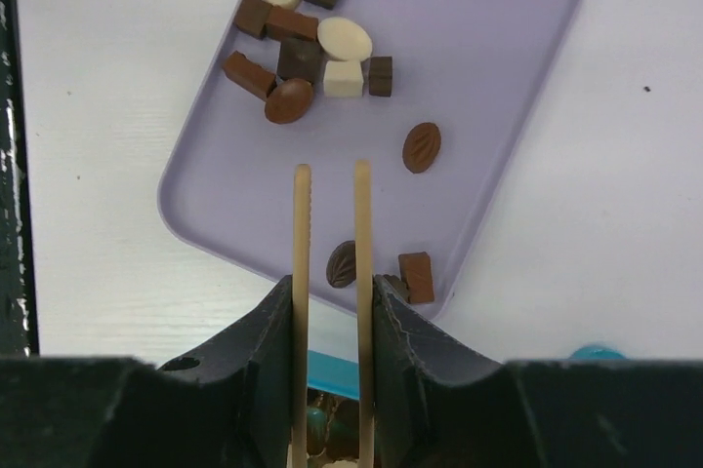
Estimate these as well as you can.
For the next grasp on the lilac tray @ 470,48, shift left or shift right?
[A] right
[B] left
[A] right
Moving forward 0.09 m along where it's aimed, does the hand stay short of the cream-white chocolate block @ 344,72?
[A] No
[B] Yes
[B] Yes
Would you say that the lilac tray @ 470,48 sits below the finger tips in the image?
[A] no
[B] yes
[A] no
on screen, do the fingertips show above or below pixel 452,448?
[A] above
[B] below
[A] above
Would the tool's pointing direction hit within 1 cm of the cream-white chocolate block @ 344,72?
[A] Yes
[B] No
[B] No
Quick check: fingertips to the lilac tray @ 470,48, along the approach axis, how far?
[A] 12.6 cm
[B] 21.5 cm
[B] 21.5 cm
